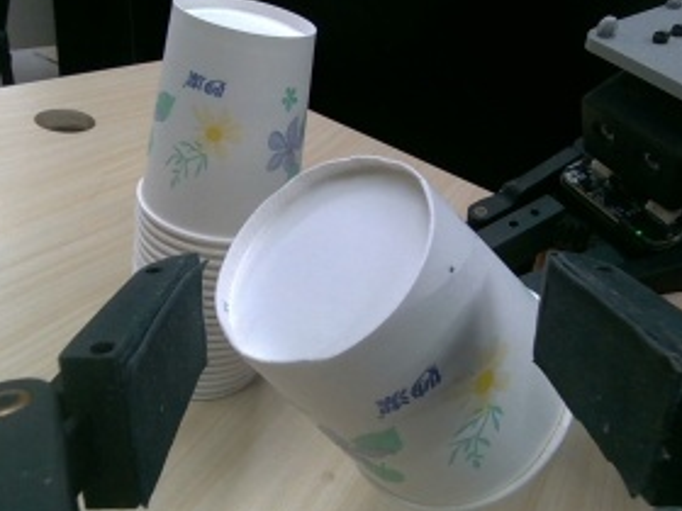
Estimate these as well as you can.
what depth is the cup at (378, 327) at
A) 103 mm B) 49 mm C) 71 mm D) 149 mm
A) 103 mm
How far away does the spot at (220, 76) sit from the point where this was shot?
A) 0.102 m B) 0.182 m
B) 0.182 m
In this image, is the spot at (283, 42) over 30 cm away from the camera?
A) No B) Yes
A) No
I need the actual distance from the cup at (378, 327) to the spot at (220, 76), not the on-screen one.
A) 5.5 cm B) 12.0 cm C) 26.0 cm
B) 12.0 cm
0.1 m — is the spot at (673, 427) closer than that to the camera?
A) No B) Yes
B) Yes
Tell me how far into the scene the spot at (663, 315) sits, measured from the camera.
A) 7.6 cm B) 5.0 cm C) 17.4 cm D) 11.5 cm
A) 7.6 cm
